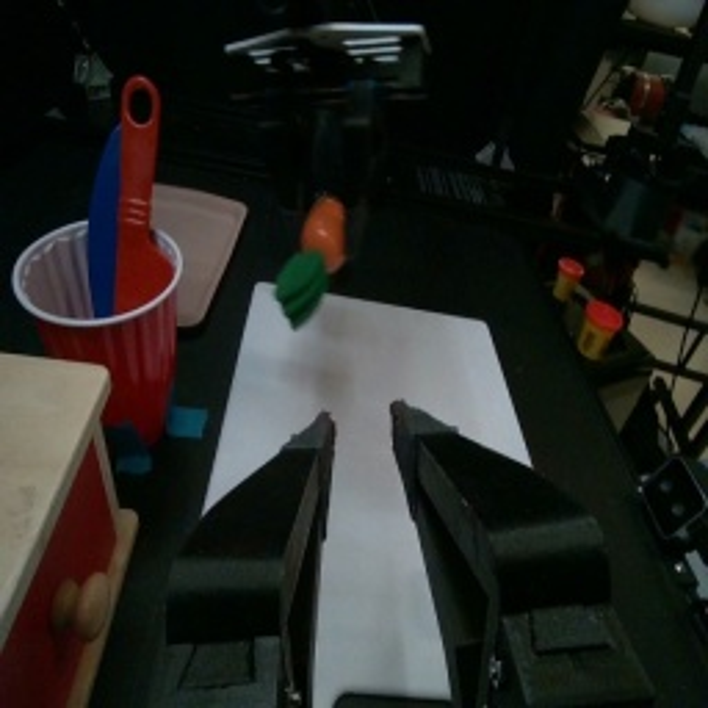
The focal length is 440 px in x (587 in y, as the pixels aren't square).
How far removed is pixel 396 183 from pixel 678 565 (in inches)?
20.99

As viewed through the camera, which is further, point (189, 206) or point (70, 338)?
point (189, 206)

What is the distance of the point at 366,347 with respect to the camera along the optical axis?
455 mm

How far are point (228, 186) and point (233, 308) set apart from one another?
220 millimetres

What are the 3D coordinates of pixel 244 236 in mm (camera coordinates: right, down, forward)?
(-140, -114, 547)

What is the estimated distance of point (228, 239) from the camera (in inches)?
20.83

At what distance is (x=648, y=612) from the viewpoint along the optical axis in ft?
1.064

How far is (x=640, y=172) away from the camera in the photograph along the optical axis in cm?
67.7

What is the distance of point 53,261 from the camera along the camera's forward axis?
0.951ft

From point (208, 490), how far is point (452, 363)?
263 mm

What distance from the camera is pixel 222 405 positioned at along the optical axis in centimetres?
37.7

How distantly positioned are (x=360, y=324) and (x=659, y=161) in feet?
1.839

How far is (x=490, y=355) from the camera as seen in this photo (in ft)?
1.578

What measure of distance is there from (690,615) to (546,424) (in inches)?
6.15

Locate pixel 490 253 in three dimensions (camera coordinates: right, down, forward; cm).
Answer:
(19.7, -11.4, 62.9)

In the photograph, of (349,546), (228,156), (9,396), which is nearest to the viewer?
(9,396)

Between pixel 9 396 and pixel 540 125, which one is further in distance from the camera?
pixel 540 125

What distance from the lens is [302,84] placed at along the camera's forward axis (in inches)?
11.58

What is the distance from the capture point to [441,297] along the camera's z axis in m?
0.539

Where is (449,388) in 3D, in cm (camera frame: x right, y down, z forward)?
(9.4, 2.4, 43.7)

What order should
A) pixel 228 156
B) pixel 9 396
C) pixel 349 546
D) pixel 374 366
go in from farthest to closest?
pixel 228 156
pixel 374 366
pixel 349 546
pixel 9 396

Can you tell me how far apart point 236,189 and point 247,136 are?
133mm

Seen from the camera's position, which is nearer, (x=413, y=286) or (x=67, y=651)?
(x=67, y=651)
